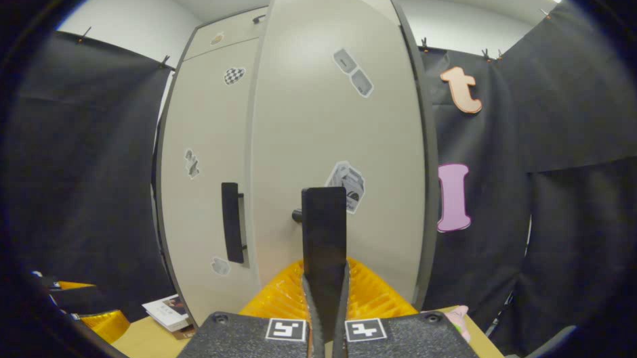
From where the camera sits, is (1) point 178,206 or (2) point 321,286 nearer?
(2) point 321,286

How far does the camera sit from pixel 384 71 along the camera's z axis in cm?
25.8

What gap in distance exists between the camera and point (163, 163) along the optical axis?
37.5cm

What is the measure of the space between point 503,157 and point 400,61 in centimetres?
86.1

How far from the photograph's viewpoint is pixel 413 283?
28.2cm

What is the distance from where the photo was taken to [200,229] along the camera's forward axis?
0.364 metres

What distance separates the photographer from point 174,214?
0.372 m

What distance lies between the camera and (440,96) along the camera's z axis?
0.830 metres

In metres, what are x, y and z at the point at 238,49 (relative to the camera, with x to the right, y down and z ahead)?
(-0.177, -0.317, 0.367)

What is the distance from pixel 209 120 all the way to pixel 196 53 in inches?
9.74

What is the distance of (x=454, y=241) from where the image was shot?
819 millimetres

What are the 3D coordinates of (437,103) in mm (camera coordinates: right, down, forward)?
(545, -392, 836)

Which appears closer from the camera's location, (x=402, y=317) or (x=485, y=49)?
(x=402, y=317)

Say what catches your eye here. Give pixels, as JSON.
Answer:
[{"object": "white booklet", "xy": [168, 311]}]

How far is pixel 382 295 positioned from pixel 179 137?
0.454 meters

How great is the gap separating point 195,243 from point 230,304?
168 millimetres

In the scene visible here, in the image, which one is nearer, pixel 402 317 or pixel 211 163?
pixel 402 317

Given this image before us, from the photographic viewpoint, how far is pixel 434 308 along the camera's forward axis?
831 mm
